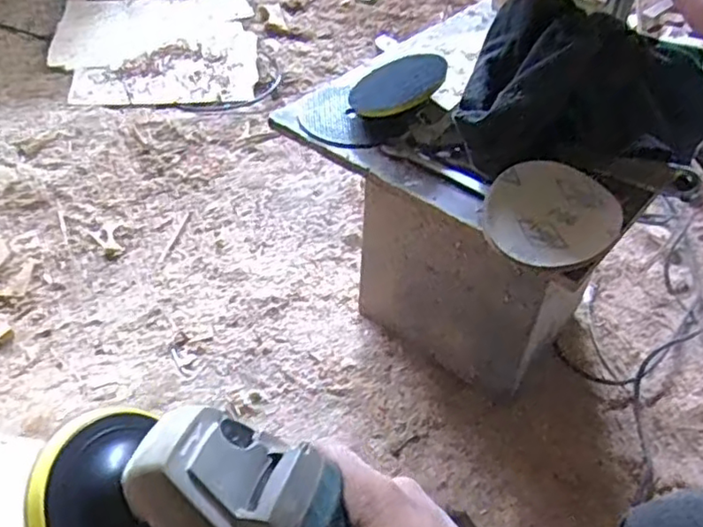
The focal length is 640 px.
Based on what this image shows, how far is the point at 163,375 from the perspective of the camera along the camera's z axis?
0.760 m

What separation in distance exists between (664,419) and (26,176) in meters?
0.936

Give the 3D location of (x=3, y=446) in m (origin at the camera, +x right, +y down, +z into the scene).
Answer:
(-0.191, 0.101, 0.353)

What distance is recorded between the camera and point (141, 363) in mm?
773

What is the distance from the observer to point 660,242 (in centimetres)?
95.8

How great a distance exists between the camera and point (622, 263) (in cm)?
93.3

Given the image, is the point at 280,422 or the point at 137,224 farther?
the point at 137,224

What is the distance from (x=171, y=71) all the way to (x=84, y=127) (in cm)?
20.4

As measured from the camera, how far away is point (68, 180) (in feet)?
3.171

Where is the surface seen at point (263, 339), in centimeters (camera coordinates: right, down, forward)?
(-10.8, 9.4, 79.2)

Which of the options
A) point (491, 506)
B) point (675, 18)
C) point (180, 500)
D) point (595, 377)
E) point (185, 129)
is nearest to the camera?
point (180, 500)

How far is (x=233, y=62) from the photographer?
1.181 metres

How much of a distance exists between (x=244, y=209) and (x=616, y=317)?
54.2cm

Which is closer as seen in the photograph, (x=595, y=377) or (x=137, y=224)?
(x=595, y=377)

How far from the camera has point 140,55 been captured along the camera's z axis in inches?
46.34

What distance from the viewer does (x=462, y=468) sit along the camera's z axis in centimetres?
70.0

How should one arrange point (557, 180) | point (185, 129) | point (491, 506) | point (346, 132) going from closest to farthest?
point (557, 180) < point (346, 132) < point (491, 506) < point (185, 129)

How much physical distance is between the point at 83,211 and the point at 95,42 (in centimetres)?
43.0

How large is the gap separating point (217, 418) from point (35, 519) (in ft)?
0.309

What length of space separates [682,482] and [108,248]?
0.783 m

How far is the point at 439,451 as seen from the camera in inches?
28.05

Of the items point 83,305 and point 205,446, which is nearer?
point 205,446

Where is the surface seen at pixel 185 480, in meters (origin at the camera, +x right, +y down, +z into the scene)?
(-0.070, 0.091, 0.270)
